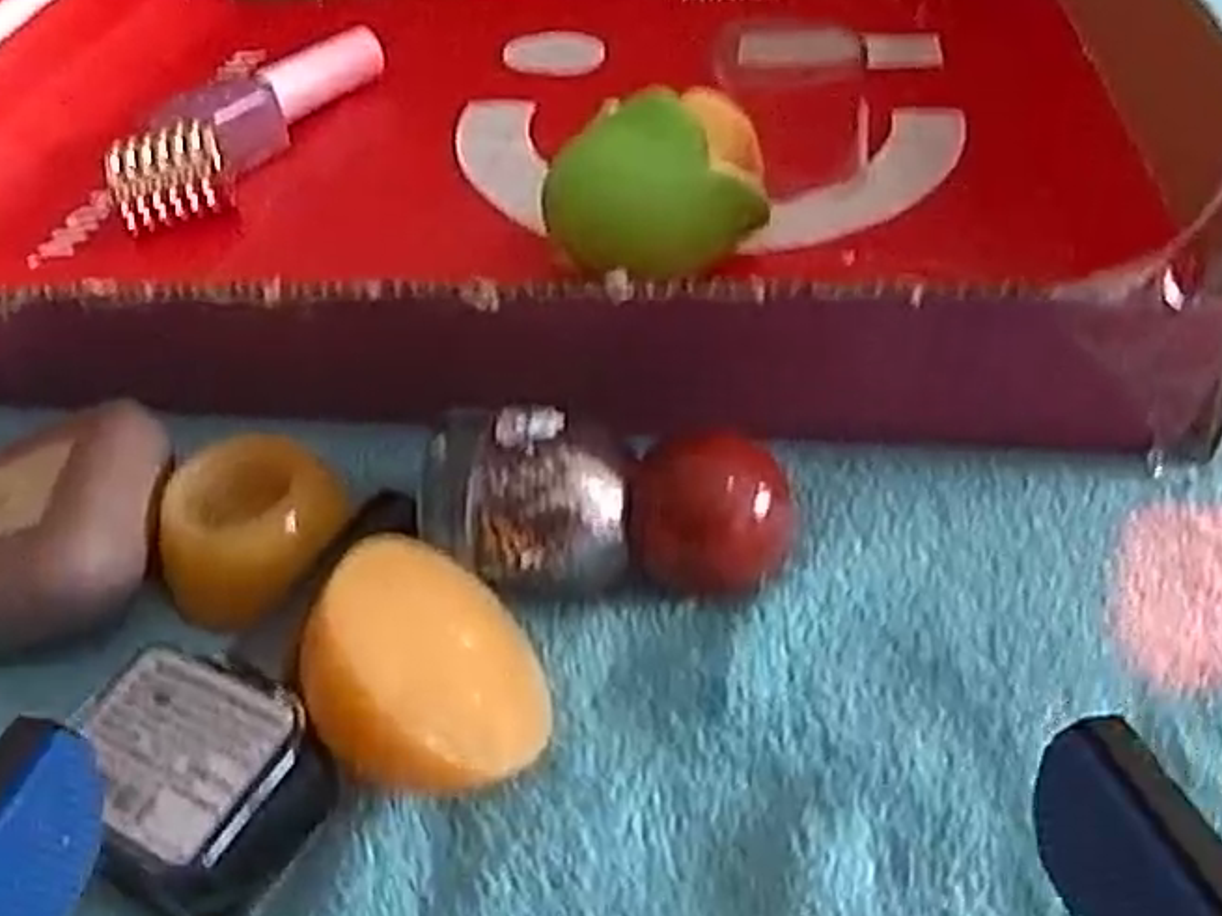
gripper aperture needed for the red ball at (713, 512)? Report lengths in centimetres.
That'd be about 2.5 centimetres.
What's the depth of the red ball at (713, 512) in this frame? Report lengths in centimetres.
The camera is 16.9 centimetres from the red ball at (713, 512).
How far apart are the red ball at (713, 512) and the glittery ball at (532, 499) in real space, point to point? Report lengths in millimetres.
I'd say 27 millimetres.
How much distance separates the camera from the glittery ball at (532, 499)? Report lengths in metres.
0.173 metres, roughly.
